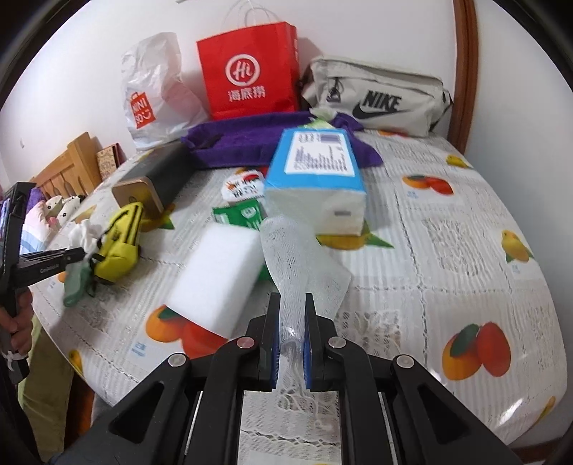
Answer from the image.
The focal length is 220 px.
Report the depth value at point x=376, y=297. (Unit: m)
0.162
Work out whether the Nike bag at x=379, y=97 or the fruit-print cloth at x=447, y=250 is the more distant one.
Nike bag
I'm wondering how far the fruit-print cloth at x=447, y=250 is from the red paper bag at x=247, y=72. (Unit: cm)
53.3
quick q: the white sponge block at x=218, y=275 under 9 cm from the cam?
Nope
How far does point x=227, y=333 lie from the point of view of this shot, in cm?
13.4
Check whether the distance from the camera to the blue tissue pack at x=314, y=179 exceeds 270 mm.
Nope
